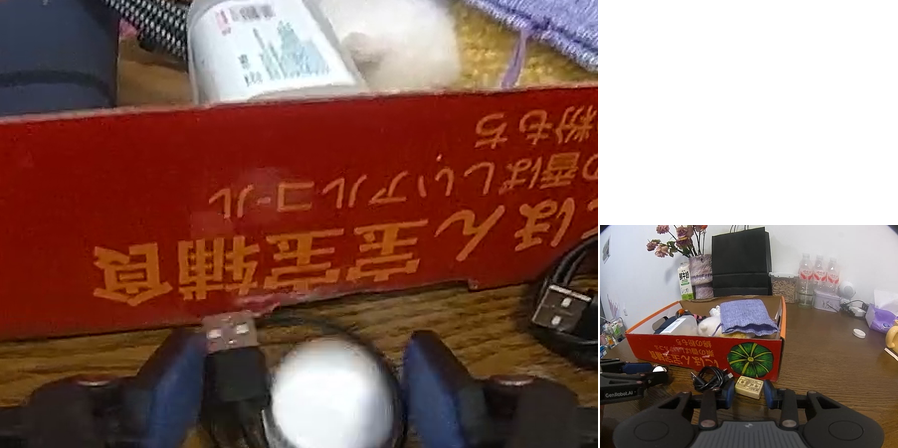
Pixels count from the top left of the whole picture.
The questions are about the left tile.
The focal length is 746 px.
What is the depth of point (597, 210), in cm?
20.4
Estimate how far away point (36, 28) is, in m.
0.246
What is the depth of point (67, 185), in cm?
16.0
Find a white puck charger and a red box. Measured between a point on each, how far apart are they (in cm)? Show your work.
White puck charger: pixel (335, 421), depth ≈ 15.3 cm
Red box: pixel (134, 216), depth ≈ 17.0 cm
Gap in the image plane ≈ 6.3 cm
Depth gap = 17.0 − 15.3 = 1.7 cm
Distance = √(gap in the image plane² + depth gap²) = √(6.3² + 1.7²) = 6.5 cm
